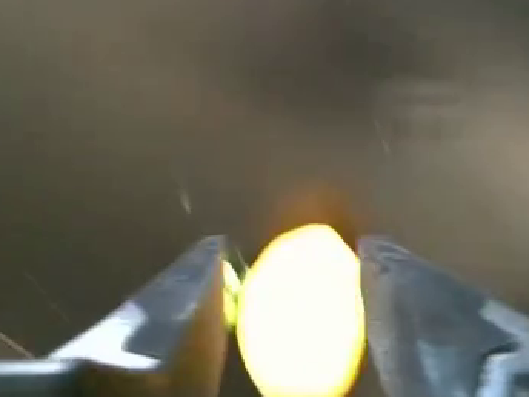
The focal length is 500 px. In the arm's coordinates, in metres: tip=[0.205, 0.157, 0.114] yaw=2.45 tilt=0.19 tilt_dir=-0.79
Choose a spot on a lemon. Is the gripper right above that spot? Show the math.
Lemon: pixel (300, 306)
Going straight down, the gripper lands at: (330, 124)
Offset right in the image ≈ -0.006 m
Offset up in the image ≈ -0.063 m
Image right, in the arm's axes = (cos(yaw), sin(yaw)) = (cos(2.45), sin(2.45)) = (-0.770, 0.638)
Image up, in the arm's axes = (-sin(yaw), cos(yaw)) = (-0.638, -0.770)
Move = offset right × image right + offset up × image up = -0.006 × (-0.770, 0.638) + (-0.063) × (-0.638, -0.770) = (0.045, 0.045) m
Target = tip + move = (0.205, 0.157) + (0.045, 0.045) = (0.250, 0.202) m
Length of the move = √(0.045² + 0.045²) = 0.064 m
Lined up (within 0.02 m)? 0.064 ≥ 0.02, so no
